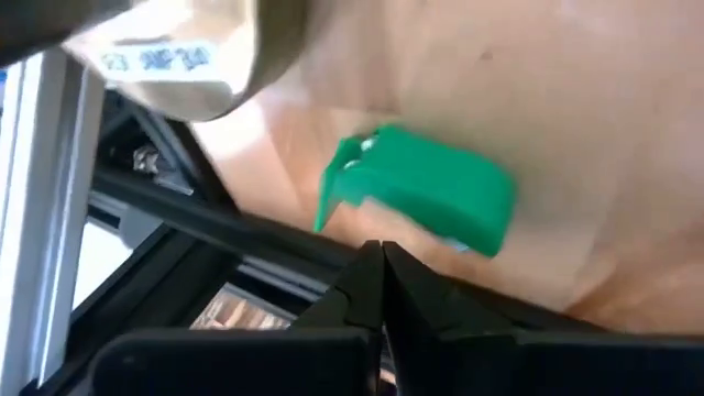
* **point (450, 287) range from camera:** 74mm
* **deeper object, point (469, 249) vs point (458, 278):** point (458, 278)
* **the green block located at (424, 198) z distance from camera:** 78mm
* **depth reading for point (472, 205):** 76mm
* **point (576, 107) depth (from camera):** 64mm
